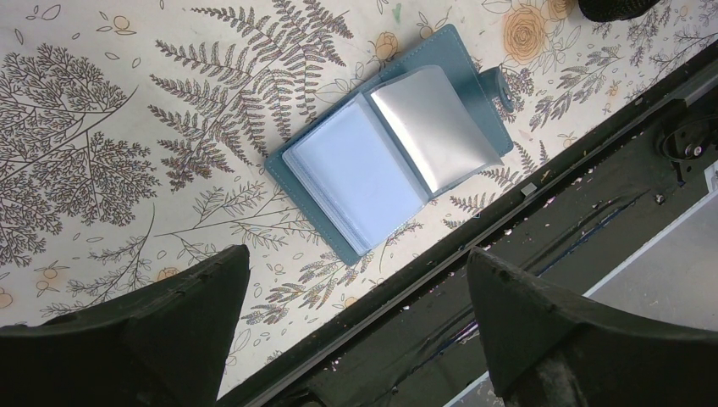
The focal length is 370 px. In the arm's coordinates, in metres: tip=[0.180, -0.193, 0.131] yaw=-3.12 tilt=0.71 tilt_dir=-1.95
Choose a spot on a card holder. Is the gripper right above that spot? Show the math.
Card holder: at (307, 186)
Spot straight below the gripper: (306, 198)
Gap right in the picture ≈ 0.000 m
Gap up in the picture ≈ 0.010 m
Picture right, in the arm's axes = (cos(yaw), sin(yaw)) = (cos(-3.12), sin(-3.12)) = (-1.000, -0.022)
Picture up, in the arm's axes = (-sin(yaw), cos(yaw)) = (0.022, -1.000)
Move = gap right * picture right + gap up * picture up = 0.000 * (-1.000, -0.022) + 0.010 * (0.022, -1.000) = (0.000, -0.010) m
Goal = tip + move = (0.180, -0.193) + (0.000, -0.010) = (0.180, -0.203) m
Distance to move = sqrt(0.000^2 + (-0.010)^2) = 0.010 m
Lined up (within 0.02 m)? 0.010 < 0.02, so yes
